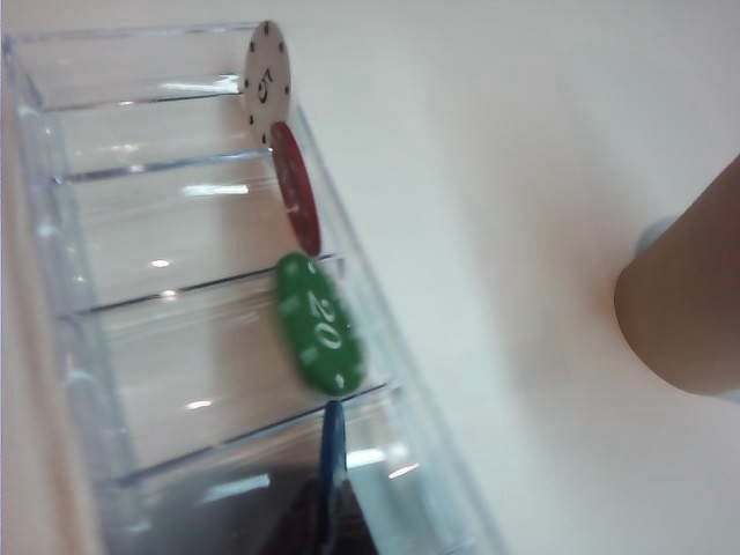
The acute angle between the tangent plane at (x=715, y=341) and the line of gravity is 5°.
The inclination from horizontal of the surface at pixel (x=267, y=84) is 73°.
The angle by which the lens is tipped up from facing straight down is 31°.
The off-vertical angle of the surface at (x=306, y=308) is 68°.
